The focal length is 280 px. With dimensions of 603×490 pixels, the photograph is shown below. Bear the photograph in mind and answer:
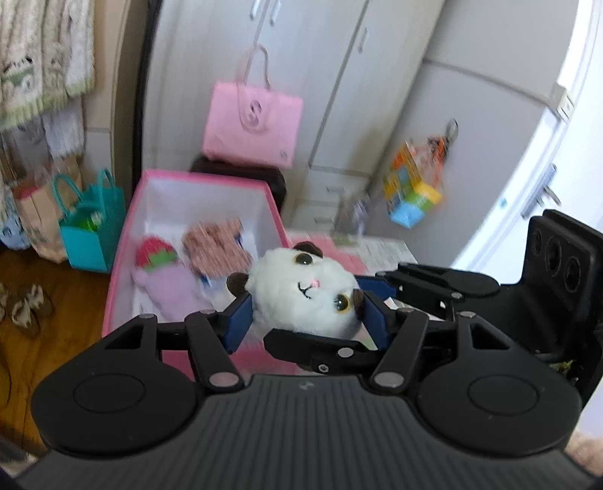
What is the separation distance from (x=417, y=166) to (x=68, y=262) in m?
1.55

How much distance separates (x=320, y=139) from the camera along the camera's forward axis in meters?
1.14

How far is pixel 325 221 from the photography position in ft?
4.82

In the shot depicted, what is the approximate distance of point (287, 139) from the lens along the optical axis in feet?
3.11

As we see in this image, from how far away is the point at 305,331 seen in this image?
0.12m

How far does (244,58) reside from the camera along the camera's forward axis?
0.83 metres

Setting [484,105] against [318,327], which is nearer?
[318,327]

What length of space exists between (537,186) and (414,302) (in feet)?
2.87

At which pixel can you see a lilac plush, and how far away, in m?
[165,290], 0.318 m

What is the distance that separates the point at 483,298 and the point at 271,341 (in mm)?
143

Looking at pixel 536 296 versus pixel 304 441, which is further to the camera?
pixel 536 296

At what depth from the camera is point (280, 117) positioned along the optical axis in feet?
3.02

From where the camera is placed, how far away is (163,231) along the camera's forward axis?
43.6cm

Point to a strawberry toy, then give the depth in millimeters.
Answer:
(154,256), 354 millimeters

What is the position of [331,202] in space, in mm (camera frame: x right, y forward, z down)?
(136, 1395, -151)

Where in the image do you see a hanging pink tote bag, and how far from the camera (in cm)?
(252, 120), 89.3 cm

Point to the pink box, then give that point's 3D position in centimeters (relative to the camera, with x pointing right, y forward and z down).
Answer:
(263,199), at (-6.7, 46.4, -5.5)

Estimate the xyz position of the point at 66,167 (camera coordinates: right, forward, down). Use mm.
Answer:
(-914, 772, -250)

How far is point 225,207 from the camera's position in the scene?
1.505ft

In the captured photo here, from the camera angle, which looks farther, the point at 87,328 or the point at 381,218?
the point at 381,218

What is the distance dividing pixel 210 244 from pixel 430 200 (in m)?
0.79
